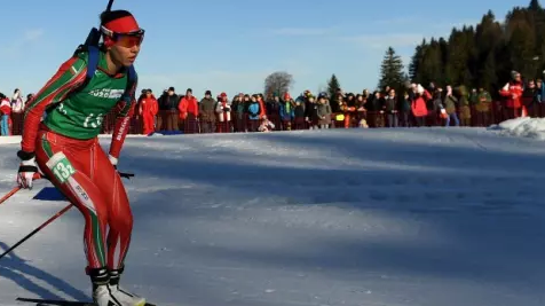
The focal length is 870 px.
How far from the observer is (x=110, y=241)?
514 cm

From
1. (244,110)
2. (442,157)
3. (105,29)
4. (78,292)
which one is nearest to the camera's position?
(105,29)

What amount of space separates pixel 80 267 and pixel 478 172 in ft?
27.5

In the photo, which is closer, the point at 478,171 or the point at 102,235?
the point at 102,235

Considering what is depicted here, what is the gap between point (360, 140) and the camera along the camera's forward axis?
776 inches

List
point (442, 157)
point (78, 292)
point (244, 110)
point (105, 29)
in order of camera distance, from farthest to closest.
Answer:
point (244, 110) > point (442, 157) > point (78, 292) > point (105, 29)

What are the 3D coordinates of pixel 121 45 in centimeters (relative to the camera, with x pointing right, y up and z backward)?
(-87, 62, -499)

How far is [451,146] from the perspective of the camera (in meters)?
18.7

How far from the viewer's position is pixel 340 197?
11.0 meters

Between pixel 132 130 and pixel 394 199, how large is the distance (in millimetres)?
17476

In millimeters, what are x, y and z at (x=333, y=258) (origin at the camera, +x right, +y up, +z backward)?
(483, -834, -6884)

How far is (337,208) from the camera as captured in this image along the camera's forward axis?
32.3 feet

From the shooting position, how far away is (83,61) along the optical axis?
197 inches

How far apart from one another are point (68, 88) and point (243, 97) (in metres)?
22.7

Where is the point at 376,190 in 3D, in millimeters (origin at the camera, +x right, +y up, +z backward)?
(1371, -506, -11657)

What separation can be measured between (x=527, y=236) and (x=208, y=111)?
20377 millimetres

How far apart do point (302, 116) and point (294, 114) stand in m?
0.32

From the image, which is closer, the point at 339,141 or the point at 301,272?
the point at 301,272

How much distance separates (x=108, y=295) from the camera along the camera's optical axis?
16.2 ft

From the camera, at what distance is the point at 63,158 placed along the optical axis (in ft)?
16.7

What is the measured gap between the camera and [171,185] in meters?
12.6

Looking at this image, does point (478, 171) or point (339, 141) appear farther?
point (339, 141)

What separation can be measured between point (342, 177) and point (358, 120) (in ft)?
49.7
